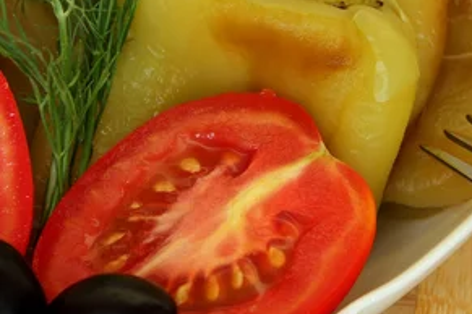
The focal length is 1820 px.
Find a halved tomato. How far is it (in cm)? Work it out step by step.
Position in the image: (219, 224)
Edges: (47, 224), (375, 224)
Size in pixels = 375 - 47 = 328 px
Physical size ≈ 6.5 cm
Distance from the camera = focal length · physical size / size in pixels = 1820 · 6.5 / 328 = 36.1 cm
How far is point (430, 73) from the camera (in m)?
0.416
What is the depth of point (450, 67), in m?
0.426
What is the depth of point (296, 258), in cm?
35.4
